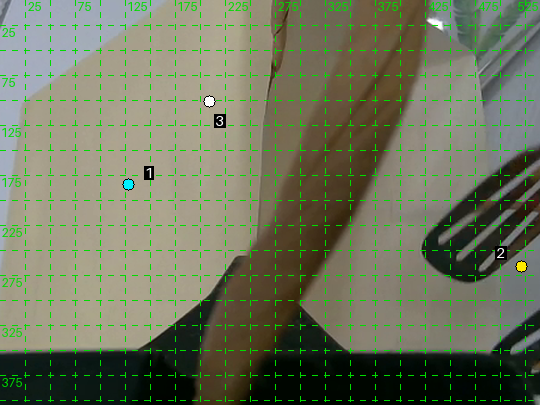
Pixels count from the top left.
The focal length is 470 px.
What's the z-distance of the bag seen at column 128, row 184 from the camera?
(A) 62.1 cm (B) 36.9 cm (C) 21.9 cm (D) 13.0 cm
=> (C)
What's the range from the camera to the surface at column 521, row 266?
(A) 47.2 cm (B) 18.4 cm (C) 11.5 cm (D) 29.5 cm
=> (D)
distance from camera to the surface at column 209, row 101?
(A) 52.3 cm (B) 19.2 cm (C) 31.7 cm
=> (B)
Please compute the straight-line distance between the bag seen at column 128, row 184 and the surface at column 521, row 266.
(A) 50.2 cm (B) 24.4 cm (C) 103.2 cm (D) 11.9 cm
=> (B)
